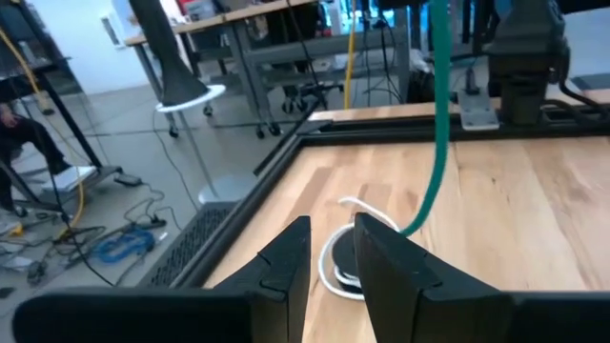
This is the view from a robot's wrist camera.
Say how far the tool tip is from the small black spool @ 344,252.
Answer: 200 mm
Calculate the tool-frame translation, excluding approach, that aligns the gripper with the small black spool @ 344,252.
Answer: 25 mm to the right, 118 mm down
